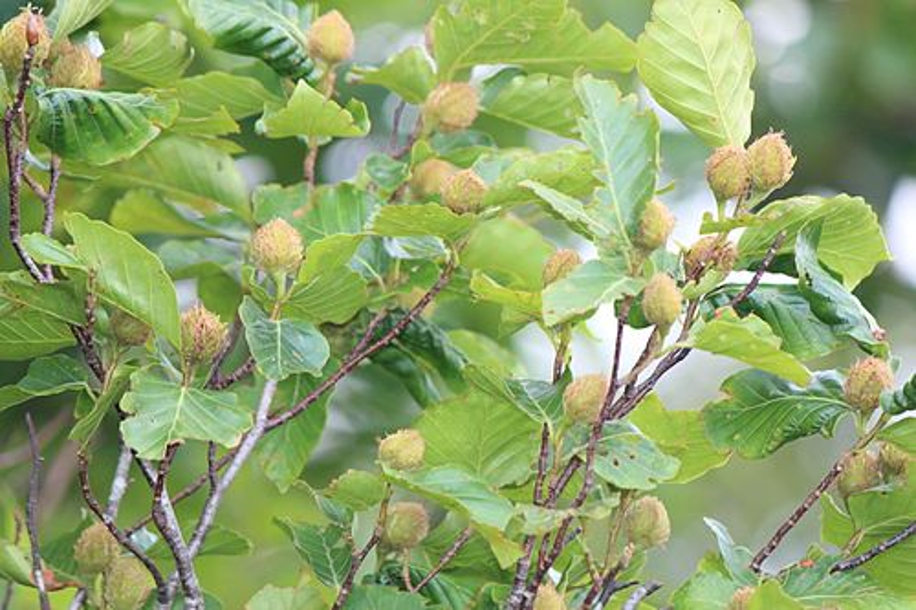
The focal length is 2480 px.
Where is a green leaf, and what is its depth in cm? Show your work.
Location: (620, 154)
Edge pixels: (605, 81), (627, 255)
Size in the image = sqrt((627 - 605)^2 + (255 - 81)^2) = 175 px
True size: about 6.6 cm
Distance from the camera = focal length * true size / size in the image = 2480 * 6.6 / 175 = 93.5 cm
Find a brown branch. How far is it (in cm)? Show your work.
Location: (118, 530)
Edge pixels: (77, 455), (167, 599)
Size in the image = sqrt((167 - 77)^2 + (599 - 455)^2) = 170 px
True size: about 6.2 cm
Distance from the camera = focal length * true size / size in the image = 2480 * 6.2 / 170 = 90.4 cm
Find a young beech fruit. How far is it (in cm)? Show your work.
Location: (200, 334)
Edge pixels: (198, 363), (202, 306)
Size in the image = sqrt((202 - 198)^2 + (363 - 306)^2) = 57 px
True size: about 2.1 cm
Distance from the camera = focal length * true size / size in the image = 2480 * 2.1 / 57 = 91.4 cm
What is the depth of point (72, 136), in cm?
95.4
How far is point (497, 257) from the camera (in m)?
1.175
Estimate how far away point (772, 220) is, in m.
0.923
